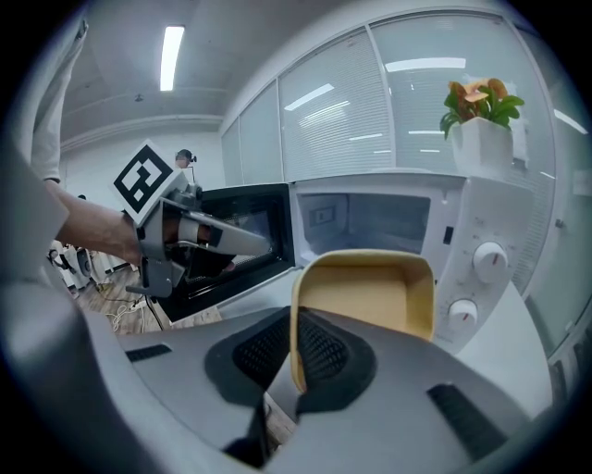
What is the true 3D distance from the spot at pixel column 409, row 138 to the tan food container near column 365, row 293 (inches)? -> Approximately 38.7 in.
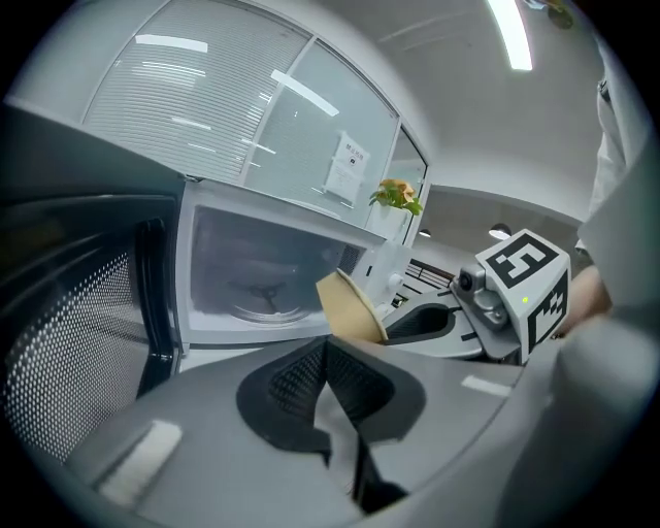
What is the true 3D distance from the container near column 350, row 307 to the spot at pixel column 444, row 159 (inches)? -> Approximately 117.3 in.
